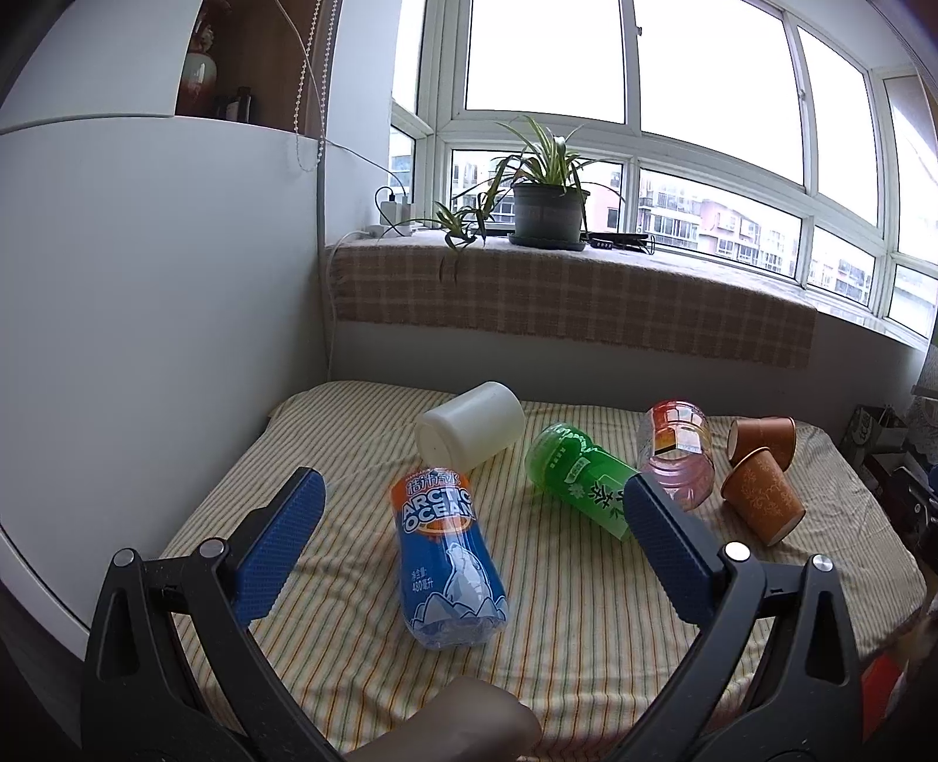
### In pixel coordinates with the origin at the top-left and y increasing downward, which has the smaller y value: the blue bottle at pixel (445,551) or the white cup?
The white cup.

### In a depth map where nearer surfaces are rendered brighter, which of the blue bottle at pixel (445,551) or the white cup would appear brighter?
The blue bottle.

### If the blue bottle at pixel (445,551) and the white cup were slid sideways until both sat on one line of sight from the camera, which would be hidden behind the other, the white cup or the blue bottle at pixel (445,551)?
The white cup.

